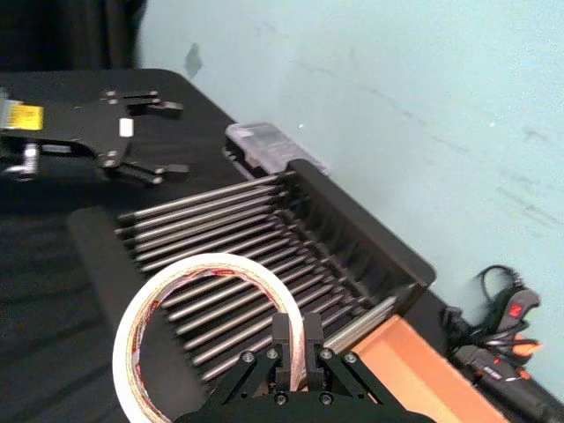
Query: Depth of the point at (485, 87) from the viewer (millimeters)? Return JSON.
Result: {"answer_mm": 336}
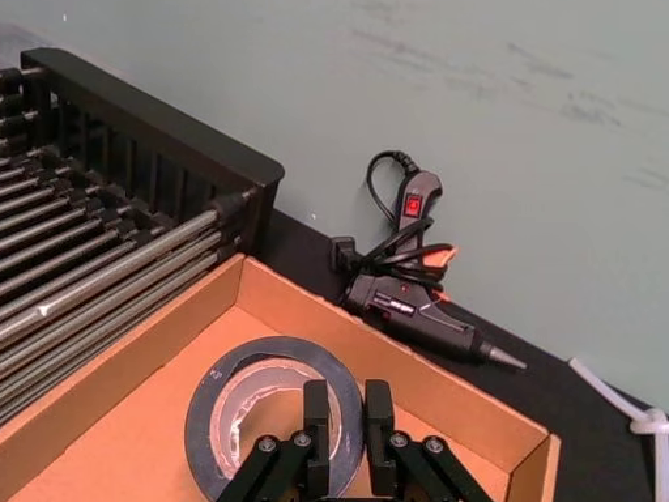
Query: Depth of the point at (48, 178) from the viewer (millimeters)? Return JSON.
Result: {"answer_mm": 365}
